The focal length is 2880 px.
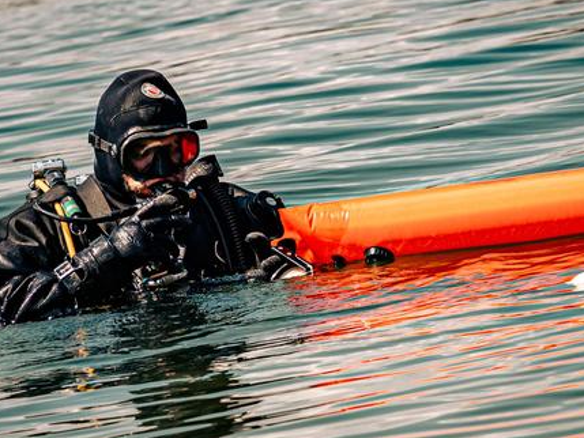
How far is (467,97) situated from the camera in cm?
2007

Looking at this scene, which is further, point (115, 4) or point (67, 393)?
point (115, 4)

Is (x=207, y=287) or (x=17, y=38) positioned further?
(x=17, y=38)

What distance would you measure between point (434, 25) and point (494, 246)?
14.3 metres

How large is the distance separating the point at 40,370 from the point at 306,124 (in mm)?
10036

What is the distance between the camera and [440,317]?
388 inches

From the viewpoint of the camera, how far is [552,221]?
11573 millimetres

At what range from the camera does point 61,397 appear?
30.3 ft

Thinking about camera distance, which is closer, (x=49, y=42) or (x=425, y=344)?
(x=425, y=344)

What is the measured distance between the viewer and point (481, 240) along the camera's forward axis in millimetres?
11701

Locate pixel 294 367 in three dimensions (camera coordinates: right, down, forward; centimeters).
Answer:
(1, 47, 907)

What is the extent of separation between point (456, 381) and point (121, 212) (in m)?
2.42

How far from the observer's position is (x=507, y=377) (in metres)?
8.32

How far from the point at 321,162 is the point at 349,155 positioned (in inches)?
10.2

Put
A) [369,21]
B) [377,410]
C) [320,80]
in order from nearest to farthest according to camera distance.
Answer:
[377,410] → [320,80] → [369,21]

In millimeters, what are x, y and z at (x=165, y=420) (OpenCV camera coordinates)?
(-371, 593, 8454)

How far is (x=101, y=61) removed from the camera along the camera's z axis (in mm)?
27278

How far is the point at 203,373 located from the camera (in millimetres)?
9338

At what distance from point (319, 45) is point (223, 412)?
57.6 feet

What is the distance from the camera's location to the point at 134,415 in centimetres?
863

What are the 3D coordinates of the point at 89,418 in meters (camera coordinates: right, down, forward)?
(-0.61, 0.60, 8.71)

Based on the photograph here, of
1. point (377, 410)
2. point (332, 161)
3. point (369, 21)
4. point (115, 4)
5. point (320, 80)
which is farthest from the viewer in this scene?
point (115, 4)

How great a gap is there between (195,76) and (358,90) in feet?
10.8
